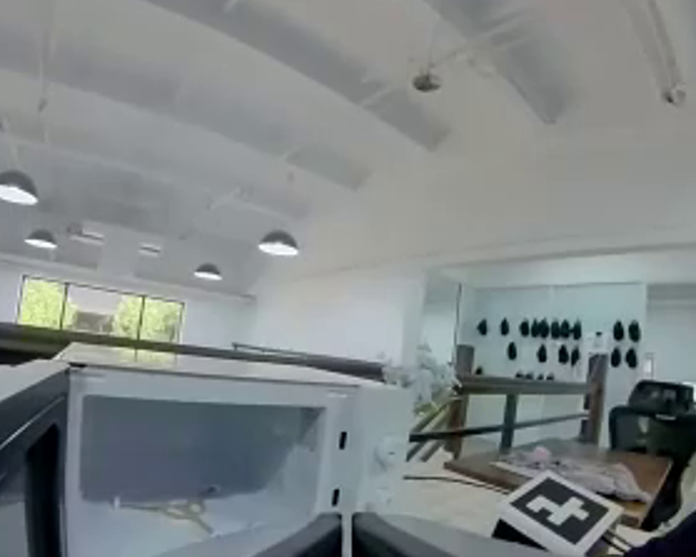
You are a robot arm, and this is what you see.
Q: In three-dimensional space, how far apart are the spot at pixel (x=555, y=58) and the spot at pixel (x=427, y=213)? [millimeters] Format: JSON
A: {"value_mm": 2058}
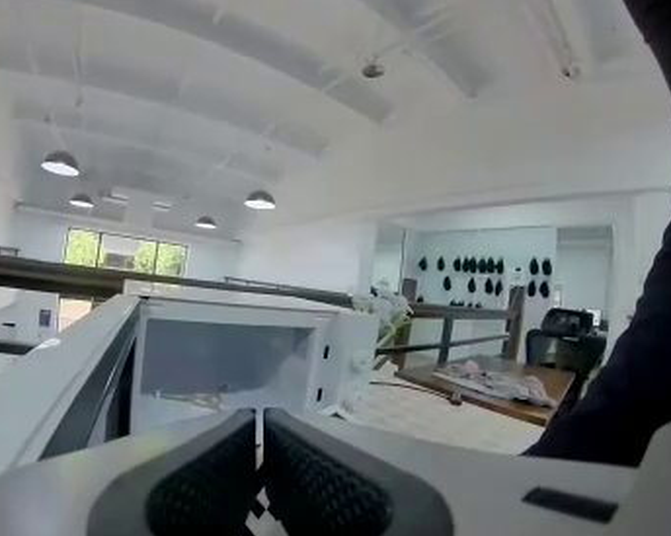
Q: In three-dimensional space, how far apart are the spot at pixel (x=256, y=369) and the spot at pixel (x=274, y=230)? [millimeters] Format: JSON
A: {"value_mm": 5281}
